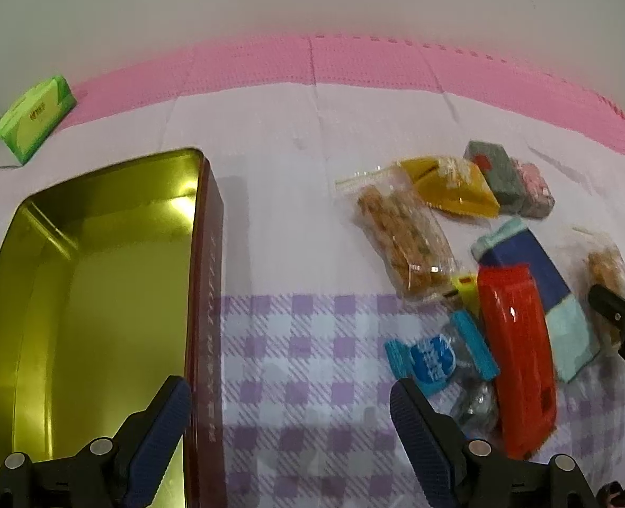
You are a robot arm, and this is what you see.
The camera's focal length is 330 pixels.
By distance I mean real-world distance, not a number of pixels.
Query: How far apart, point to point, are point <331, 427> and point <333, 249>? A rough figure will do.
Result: 4 inches
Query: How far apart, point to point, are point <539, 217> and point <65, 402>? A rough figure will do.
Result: 15 inches
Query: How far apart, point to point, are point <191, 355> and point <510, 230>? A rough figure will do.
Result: 9 inches
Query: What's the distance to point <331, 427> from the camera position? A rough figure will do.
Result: 6 inches
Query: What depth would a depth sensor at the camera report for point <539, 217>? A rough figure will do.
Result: 9 inches
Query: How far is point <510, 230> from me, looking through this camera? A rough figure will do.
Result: 8 inches
